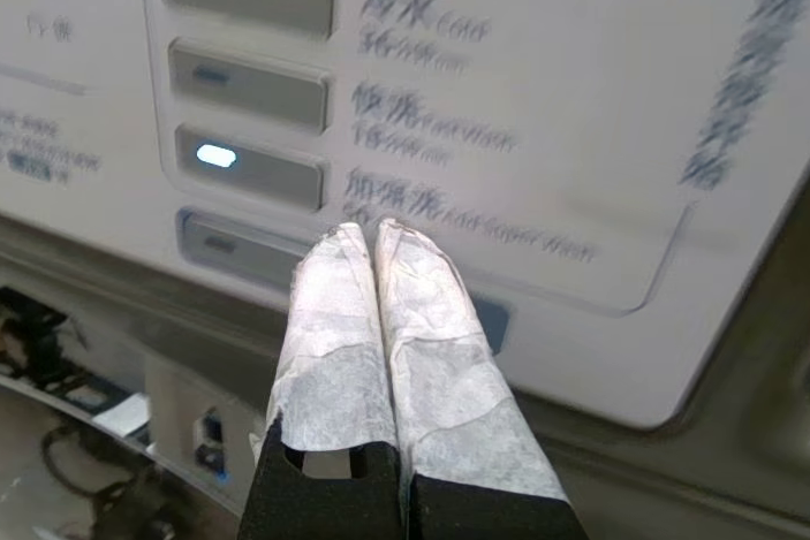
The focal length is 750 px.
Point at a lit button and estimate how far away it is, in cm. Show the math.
Position in the image: (250, 162)
Opposite edges: (175, 148), (323, 190)
Size in the image = sqrt((323 - 175)^2 + (190 - 148)^2) = 154 px
True size ≈ 3.5 cm
Depth = focal length * true size / size in the image = 750 * 3.5 / 154 = 17.0 cm
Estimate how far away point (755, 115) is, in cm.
11.6
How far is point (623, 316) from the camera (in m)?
0.146
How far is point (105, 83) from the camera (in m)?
0.164
